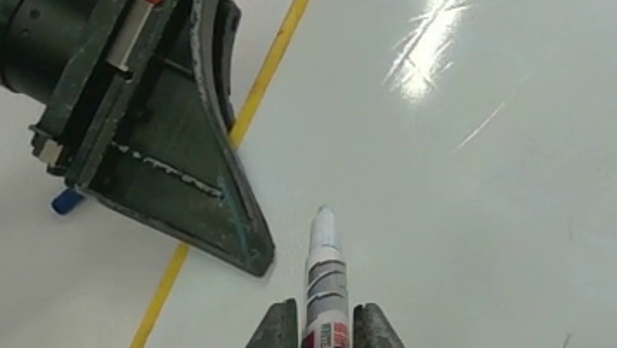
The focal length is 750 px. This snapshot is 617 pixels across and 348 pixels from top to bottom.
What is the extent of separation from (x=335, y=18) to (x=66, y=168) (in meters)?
0.121

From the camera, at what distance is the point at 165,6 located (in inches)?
11.55

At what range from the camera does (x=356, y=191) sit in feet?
0.973

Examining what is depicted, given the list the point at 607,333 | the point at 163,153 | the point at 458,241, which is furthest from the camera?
the point at 163,153

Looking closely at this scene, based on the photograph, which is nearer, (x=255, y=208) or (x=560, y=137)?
(x=560, y=137)

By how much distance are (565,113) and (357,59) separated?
3.20 inches

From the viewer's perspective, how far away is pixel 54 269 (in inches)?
16.93

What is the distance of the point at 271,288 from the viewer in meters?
0.314

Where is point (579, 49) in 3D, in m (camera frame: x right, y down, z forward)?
(0.094, -0.043, 0.259)

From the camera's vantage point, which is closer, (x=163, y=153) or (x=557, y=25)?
(x=557, y=25)

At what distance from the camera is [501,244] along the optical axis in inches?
10.70

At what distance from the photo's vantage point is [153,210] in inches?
12.05

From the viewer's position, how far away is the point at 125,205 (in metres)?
0.305

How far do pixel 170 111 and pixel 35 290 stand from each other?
0.579 feet

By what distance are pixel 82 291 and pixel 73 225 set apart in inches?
1.90

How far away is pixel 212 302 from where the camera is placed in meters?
0.326

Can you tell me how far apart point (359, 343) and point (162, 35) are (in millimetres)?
204

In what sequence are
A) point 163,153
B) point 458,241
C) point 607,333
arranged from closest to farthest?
1. point 607,333
2. point 458,241
3. point 163,153

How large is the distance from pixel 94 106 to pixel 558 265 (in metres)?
0.184

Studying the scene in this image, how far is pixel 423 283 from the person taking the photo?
0.286 metres

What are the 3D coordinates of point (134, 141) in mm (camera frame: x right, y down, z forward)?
(-69, -13, 304)

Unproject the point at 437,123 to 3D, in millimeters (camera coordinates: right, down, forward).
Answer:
(49, -18, 281)

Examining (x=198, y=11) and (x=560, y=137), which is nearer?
(x=560, y=137)
